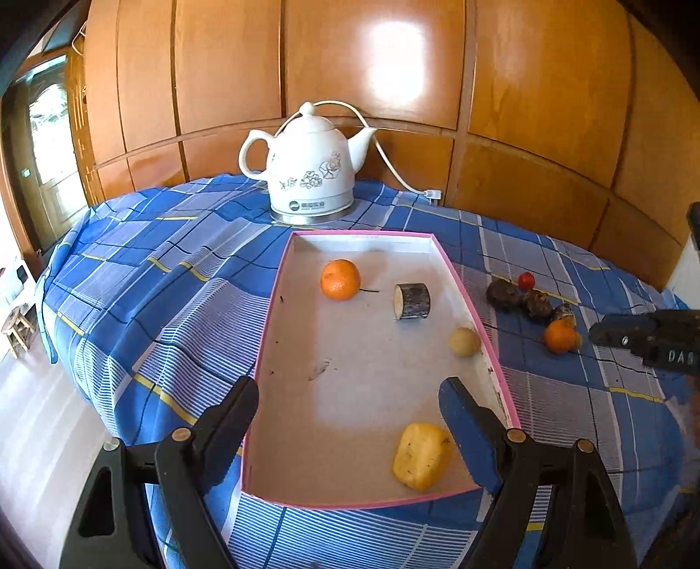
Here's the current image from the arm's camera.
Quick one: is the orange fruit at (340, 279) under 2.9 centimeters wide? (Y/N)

N

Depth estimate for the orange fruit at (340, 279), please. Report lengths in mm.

Its depth is about 259 millimeters.

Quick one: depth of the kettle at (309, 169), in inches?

14 inches.

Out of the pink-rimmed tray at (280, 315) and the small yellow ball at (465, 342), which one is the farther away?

Looks like the pink-rimmed tray.

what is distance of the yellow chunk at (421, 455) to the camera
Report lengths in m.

I'd estimate 0.14 meters.

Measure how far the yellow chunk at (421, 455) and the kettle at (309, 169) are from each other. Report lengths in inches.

It's about 15 inches.

